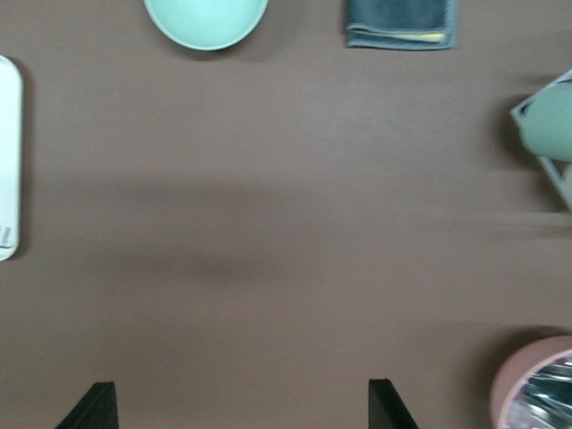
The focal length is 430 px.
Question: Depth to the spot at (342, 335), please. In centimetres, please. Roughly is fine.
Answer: 57 cm

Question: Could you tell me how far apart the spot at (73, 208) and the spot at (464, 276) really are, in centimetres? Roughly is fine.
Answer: 52 cm

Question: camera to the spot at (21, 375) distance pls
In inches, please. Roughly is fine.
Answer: 23 in

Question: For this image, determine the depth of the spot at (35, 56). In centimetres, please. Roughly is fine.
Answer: 52 cm

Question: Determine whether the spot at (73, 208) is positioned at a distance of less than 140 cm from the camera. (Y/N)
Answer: Y

